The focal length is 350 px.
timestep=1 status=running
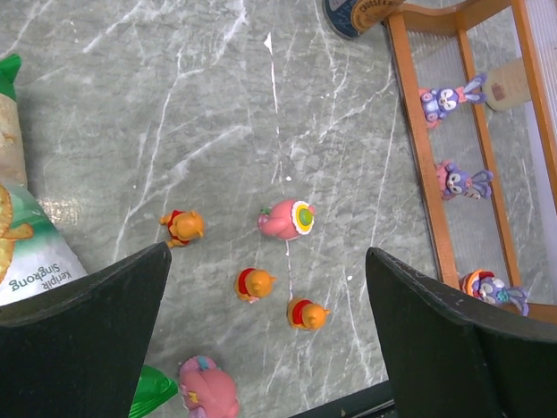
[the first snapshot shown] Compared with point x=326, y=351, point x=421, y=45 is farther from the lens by 158 millimeters.
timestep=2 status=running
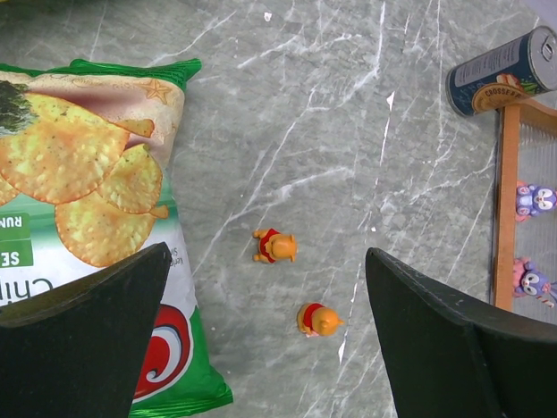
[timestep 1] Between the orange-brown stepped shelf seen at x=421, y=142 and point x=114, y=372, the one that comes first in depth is point x=114, y=372.
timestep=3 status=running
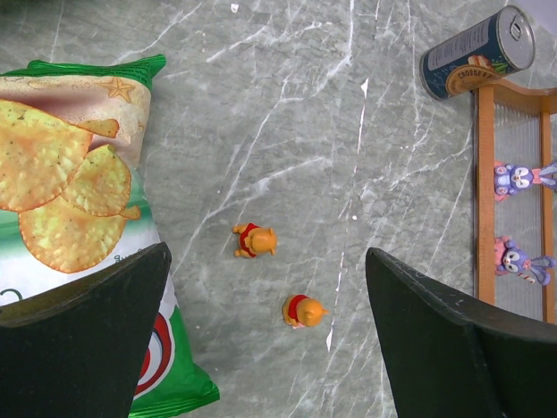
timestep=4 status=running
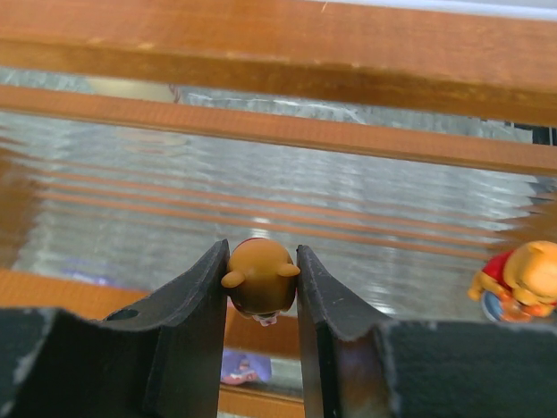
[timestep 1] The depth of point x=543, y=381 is 52 millimeters.
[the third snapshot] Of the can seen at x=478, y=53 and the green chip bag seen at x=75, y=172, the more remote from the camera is the can.
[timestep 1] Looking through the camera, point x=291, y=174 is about 401 millimeters away.
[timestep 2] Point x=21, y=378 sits 66 millimeters from the camera.
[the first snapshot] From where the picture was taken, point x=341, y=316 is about 411 millimeters away.
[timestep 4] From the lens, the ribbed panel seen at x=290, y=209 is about 372 millimeters away.
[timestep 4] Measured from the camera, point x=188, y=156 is 406 millimeters away.
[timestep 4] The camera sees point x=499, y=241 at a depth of 331 millimeters.
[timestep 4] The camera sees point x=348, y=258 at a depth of 346 millimeters.
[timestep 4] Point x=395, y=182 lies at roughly 384 millimeters from the camera.
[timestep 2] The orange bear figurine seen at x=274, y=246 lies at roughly 303 millimeters from the camera.
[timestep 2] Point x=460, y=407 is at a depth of 72 millimeters.
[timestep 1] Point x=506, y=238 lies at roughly 590 millimeters from the camera.
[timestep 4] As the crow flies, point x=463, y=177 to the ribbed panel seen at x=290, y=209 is 197 millimeters.
